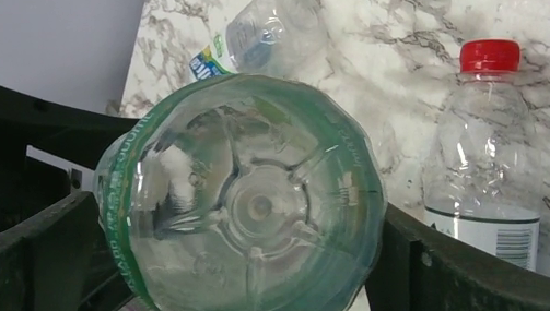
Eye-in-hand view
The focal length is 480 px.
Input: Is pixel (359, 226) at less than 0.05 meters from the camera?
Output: no
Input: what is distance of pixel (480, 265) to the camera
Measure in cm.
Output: approx. 8.9 centimeters
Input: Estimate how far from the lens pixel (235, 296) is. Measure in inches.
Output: approx. 4.1 inches
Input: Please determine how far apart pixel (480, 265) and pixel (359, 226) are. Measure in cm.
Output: approx. 2.8 centimeters
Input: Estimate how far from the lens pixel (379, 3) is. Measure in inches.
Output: approx. 15.1 inches
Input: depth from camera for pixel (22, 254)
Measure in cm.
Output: approx. 9.6 centimeters
